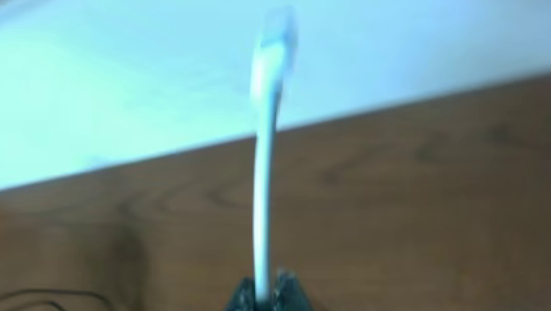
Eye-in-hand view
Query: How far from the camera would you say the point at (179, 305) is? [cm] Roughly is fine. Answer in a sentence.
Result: The camera sees the point at (179, 305) at a depth of 62 centimetres.
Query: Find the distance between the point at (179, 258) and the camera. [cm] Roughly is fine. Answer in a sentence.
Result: Relative to the camera, the point at (179, 258) sits at a depth of 67 centimetres.
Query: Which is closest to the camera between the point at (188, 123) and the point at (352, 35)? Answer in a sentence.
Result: Measured from the camera, the closer of the point at (188, 123) and the point at (352, 35) is the point at (352, 35).
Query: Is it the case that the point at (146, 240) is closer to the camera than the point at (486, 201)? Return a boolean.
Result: false
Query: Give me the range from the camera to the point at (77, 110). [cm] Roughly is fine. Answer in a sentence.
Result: From the viewpoint of this photo, the point at (77, 110) is 71 centimetres away.
